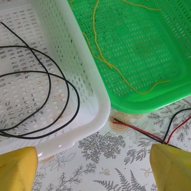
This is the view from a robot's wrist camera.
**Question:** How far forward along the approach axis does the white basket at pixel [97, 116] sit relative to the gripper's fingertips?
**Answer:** Roughly 94 mm ahead of the tips.

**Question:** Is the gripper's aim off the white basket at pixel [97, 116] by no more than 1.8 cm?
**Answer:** No

